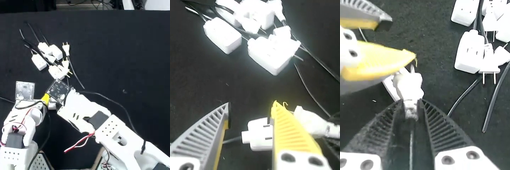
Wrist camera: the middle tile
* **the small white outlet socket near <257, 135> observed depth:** 151 mm
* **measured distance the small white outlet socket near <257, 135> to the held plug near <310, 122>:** 56 mm
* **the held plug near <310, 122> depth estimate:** 113 mm
